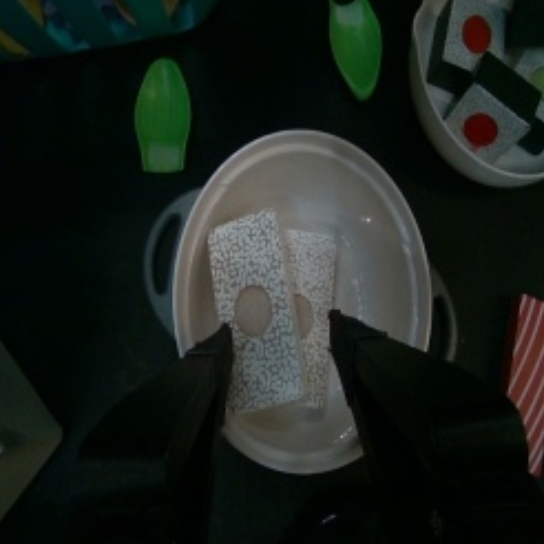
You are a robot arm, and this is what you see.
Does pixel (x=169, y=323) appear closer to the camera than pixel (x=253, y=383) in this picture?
No.
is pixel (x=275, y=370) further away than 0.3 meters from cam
No.
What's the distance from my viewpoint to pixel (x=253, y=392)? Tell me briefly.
0.151 meters.
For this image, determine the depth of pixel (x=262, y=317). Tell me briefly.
0.153 meters or so.
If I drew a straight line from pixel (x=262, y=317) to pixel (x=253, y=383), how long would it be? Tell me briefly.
Straight line: 0.022 meters.
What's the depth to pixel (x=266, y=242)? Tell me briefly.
0.156 meters.
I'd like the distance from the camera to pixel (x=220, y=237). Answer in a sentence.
I'd estimate 0.156 meters.
